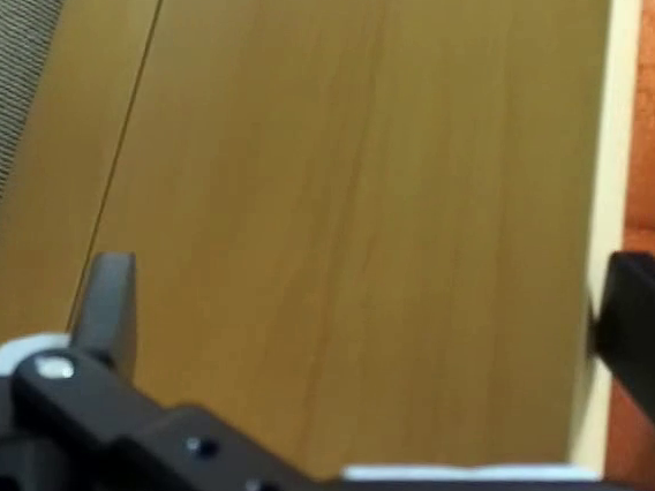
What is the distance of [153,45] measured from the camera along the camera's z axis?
609 millimetres

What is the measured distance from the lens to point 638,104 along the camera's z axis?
25.9 cm

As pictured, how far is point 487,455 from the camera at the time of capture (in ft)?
0.537

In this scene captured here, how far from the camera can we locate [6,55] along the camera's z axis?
0.818m

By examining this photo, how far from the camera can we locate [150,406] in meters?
0.100

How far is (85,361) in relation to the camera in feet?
0.375

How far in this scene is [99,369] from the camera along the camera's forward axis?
113mm

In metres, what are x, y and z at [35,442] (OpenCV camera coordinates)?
(-0.038, 0.026, 0.108)

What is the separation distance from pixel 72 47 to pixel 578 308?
674 millimetres

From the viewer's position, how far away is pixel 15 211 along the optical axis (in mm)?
718

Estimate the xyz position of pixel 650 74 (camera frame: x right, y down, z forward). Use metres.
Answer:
(0.092, -0.050, 0.259)

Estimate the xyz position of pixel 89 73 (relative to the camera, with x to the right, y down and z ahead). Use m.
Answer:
(-0.201, -0.146, 0.691)

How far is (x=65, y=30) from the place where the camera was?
778 millimetres
